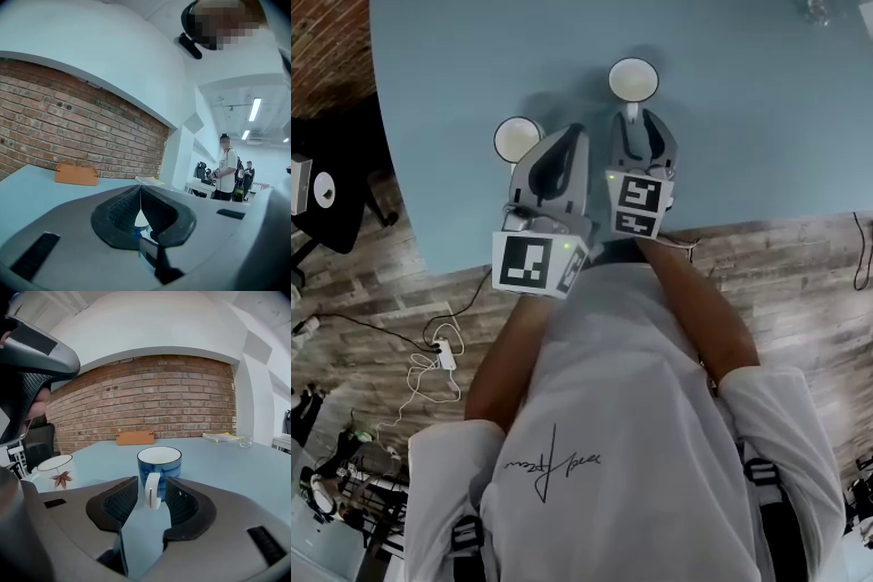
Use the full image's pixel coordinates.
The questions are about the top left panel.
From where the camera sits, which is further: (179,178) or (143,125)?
(179,178)

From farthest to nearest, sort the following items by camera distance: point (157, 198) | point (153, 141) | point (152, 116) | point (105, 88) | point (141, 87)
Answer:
1. point (153, 141)
2. point (152, 116)
3. point (141, 87)
4. point (105, 88)
5. point (157, 198)

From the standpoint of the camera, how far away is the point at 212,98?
2.098m

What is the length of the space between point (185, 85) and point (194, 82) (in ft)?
0.437

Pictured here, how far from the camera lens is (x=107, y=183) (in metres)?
0.533

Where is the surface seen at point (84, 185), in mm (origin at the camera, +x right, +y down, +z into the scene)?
(-343, 228, 394)

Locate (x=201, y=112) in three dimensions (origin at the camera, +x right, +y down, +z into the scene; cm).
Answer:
(74.5, -43.5, 100.0)

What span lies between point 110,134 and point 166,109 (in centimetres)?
60.5

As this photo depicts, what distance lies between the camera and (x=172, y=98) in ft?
2.967

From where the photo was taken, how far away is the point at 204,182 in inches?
47.57

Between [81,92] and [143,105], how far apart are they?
19.35 inches

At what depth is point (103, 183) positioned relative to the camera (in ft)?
1.687

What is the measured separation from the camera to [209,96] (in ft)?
6.784

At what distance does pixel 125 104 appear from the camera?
691 mm

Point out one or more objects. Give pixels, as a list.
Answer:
- blue table [8,195]

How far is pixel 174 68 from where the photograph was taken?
966mm

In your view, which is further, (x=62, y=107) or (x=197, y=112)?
(x=197, y=112)

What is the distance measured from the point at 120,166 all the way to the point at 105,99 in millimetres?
569
